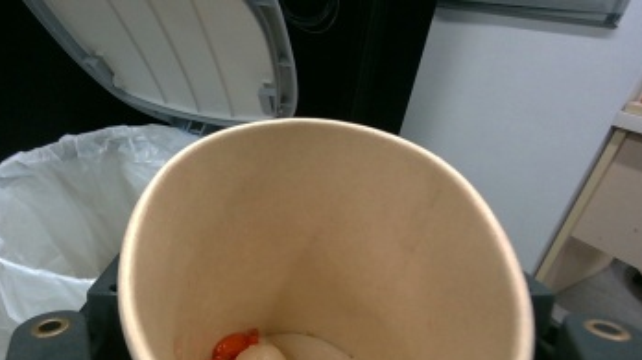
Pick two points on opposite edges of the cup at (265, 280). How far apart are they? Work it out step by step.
Physical span ≈ 7.1 cm
Edge pixels: (118, 280), (524, 280)
Span in pixels = 524 - 118 = 406 px
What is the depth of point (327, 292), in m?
0.15
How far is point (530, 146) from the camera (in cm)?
129.7
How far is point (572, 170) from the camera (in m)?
1.22
